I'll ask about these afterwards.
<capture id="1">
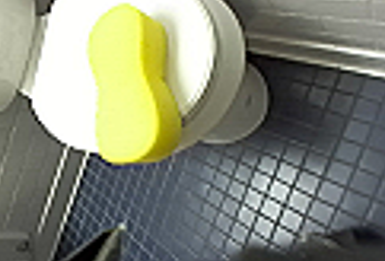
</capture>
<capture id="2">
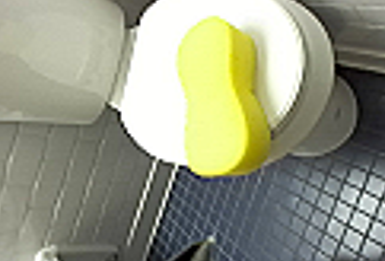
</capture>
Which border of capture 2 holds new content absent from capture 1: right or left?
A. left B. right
A

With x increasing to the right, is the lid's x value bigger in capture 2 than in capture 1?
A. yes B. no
A

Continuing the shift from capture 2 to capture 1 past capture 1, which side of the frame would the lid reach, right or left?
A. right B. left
B

